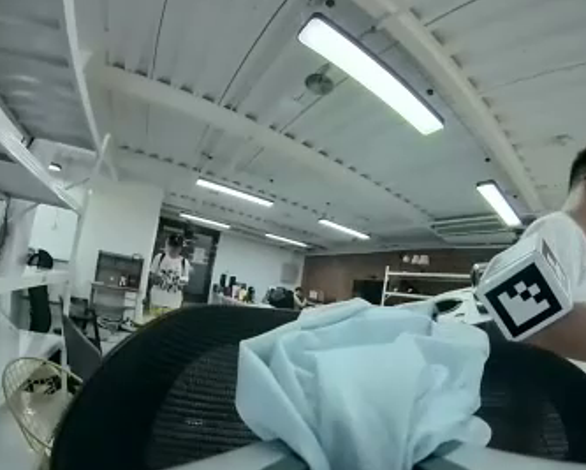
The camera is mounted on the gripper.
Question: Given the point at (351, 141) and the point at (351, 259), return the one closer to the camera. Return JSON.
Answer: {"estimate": "point at (351, 141)"}

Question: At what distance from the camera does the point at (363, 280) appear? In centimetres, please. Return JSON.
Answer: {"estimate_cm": 504}

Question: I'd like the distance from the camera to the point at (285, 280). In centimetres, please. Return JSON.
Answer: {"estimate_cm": 660}

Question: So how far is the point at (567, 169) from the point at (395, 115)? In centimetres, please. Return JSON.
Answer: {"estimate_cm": 201}

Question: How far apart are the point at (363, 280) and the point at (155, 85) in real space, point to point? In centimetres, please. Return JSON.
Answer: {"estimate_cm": 443}

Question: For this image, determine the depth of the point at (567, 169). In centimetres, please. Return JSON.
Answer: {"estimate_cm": 196}

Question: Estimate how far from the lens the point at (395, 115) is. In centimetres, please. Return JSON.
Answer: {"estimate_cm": 236}

